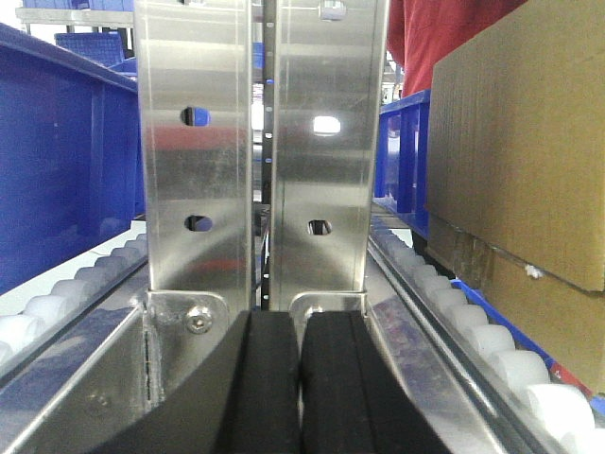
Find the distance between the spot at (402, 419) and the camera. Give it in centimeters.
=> Close to 7.0 centimeters.
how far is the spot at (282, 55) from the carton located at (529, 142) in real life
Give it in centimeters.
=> Around 16.9 centimeters.
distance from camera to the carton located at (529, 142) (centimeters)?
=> I'd estimate 28.1 centimeters.
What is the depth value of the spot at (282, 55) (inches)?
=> Its depth is about 7.9 inches.
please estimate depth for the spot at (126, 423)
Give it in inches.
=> It's roughly 8.8 inches from the lens.
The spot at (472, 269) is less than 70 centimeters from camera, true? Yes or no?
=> yes
